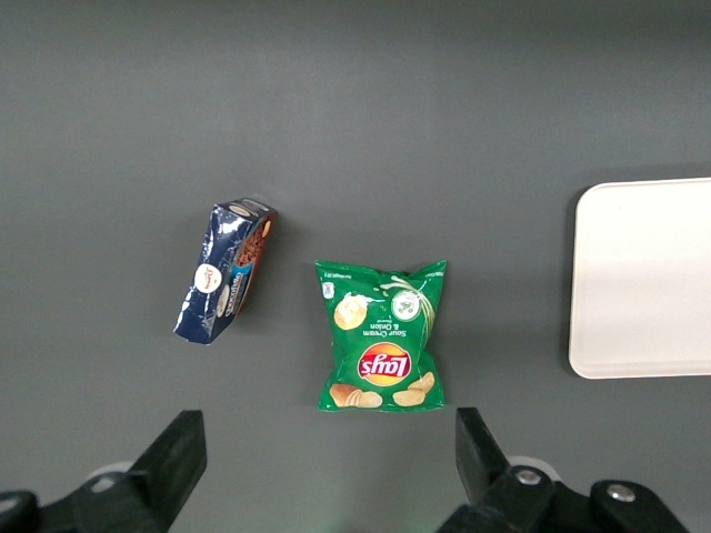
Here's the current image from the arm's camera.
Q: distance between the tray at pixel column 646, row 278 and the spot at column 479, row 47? Looks like 14.1 inches.
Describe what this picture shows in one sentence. A dark blue snack box and a green bag of chips lie on a plain grey surface, with part of a pale tray on the right and black gripper parts along the bottom edge.
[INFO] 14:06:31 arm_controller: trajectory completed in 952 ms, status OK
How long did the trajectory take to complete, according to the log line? 952 ms
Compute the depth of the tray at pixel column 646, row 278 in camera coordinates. 21.7 inches from the camera.
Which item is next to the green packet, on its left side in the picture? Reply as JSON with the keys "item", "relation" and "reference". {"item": "dark blue box", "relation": "next to, on the left", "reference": "green packet"}
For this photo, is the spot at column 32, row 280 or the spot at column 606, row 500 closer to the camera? The spot at column 606, row 500 is nearer the lens.
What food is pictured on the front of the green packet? Potato chips
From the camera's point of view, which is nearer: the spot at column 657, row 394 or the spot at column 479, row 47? the spot at column 479, row 47
